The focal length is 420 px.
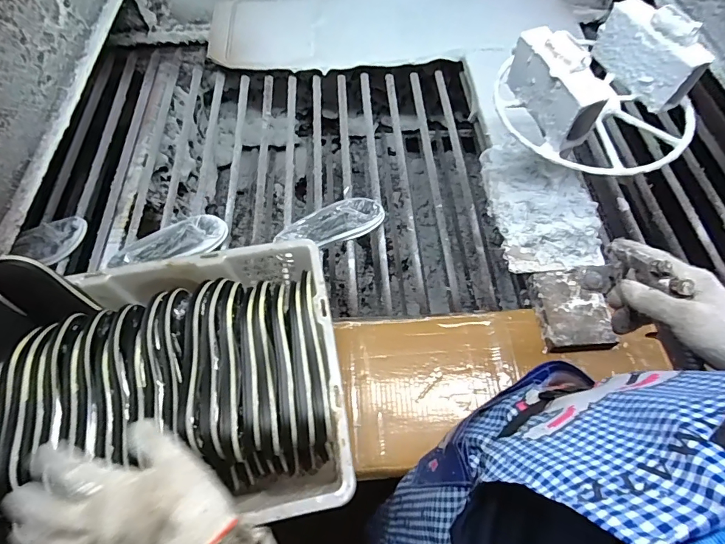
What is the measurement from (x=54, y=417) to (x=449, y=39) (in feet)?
3.551

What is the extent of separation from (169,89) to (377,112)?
64.0 cm

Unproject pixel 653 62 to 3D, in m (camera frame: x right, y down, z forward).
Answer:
(0.396, -0.285, 0.573)

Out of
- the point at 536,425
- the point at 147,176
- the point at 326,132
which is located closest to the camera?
the point at 536,425

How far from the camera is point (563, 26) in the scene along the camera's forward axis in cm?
113.3

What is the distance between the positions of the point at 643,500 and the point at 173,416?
46.4 centimetres

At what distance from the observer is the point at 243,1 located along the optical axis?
1204 mm

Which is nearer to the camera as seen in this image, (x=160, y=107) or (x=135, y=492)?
(x=135, y=492)

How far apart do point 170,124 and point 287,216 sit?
511 millimetres

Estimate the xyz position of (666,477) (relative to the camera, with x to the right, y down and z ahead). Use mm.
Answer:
(158, 107, 219)

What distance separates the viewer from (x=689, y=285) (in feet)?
1.367

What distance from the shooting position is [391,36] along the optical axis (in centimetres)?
106.8

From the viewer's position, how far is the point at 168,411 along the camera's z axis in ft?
1.627

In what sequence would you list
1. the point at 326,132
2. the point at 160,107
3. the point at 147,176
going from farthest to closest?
1. the point at 326,132
2. the point at 160,107
3. the point at 147,176

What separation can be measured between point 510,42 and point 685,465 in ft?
3.568

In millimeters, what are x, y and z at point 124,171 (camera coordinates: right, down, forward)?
(-566, -240, 1005)

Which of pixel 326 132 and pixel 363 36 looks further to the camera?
pixel 326 132

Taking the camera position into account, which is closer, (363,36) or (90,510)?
(90,510)

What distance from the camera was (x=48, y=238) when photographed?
2.823 feet

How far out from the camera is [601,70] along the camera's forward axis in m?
0.648

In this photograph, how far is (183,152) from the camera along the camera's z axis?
116.2cm

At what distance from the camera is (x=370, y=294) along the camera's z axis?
1.472 m

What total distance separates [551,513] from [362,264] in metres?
1.263
